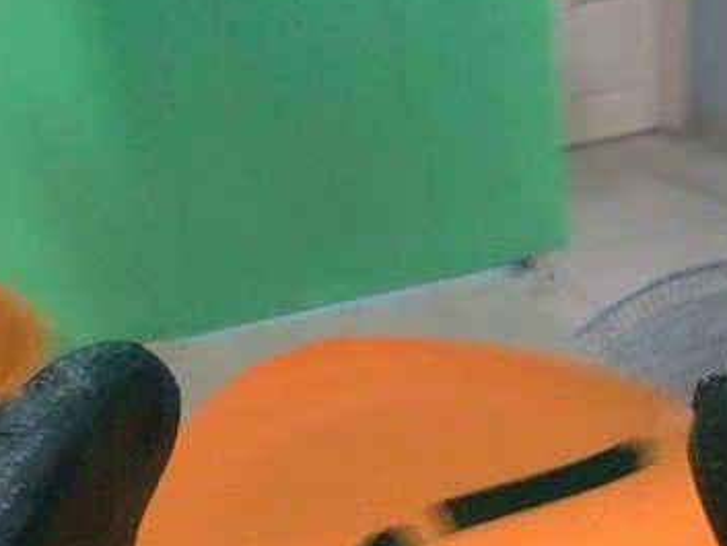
In this image, the depth of the spot at pixel (472, 279) is roughly 48.6 centimetres.
When the spot at pixel (557, 474) and the spot at pixel (79, 246) are compared by distance to the camera, the closer is the spot at pixel (557, 474).
The spot at pixel (711, 394) is at a depth of 9.4 centimetres.
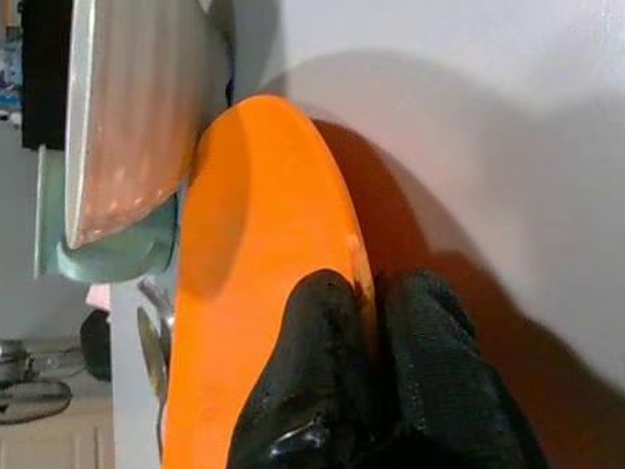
In this image, the depth of the spot at pixel (444, 251) is roughly 11.3 centimetres.
When the spot at pixel (187, 234) and the spot at pixel (242, 419) are compared by distance to the camera, the closer is the spot at pixel (242, 419).
The spot at pixel (459, 321) is at a depth of 8.0 centimetres.
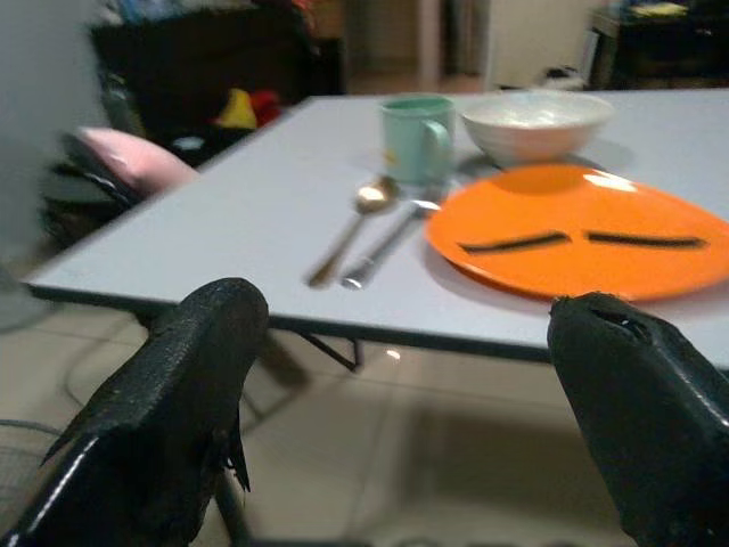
In this image, the depth of the spot at pixel (489, 127) is roughly 46.1 centimetres.
When the spot at pixel (451, 172) and the spot at pixel (689, 506) are compared by distance to the camera, the closer is the spot at pixel (689, 506).
The spot at pixel (632, 496) is at a depth of 7.3 centimetres.
